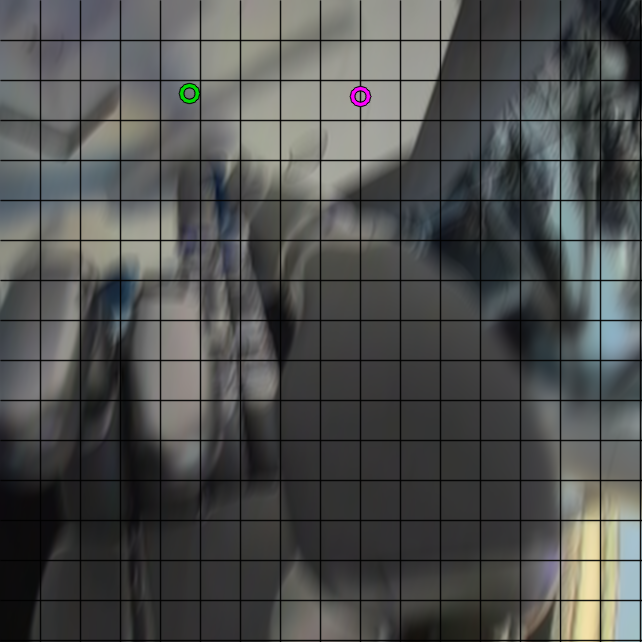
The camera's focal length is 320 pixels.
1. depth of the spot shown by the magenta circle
The spot shown by the magenta circle sits about 5.6 inches away.
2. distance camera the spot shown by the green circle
3.5 inches.
